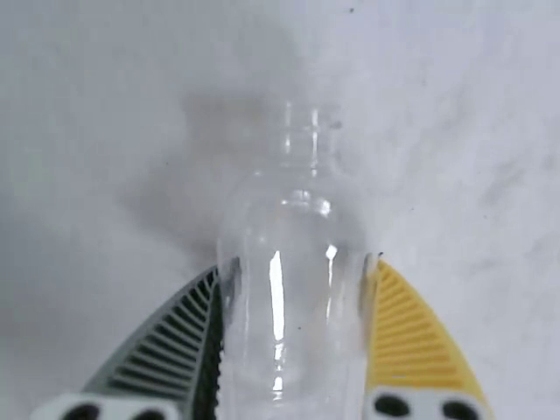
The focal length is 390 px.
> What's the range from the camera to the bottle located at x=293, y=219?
The bottle located at x=293, y=219 appears at a camera distance of 12 centimeters.
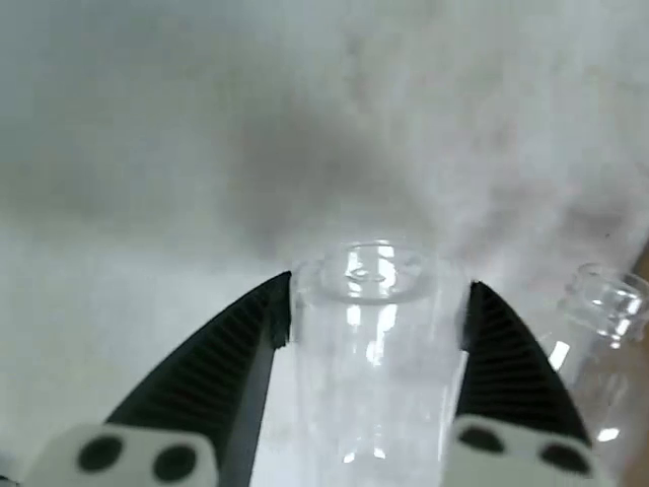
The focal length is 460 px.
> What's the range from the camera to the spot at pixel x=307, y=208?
The spot at pixel x=307, y=208 appears at a camera distance of 14 centimeters.
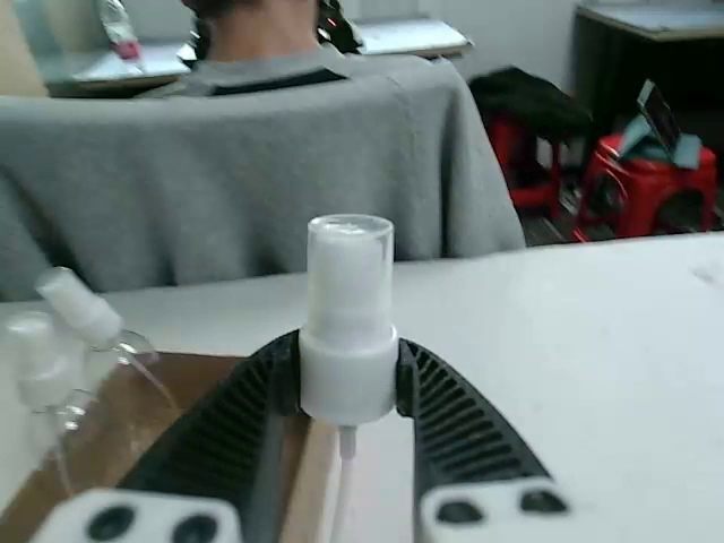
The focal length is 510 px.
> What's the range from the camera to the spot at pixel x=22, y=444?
The spot at pixel x=22, y=444 appears at a camera distance of 38 centimeters.
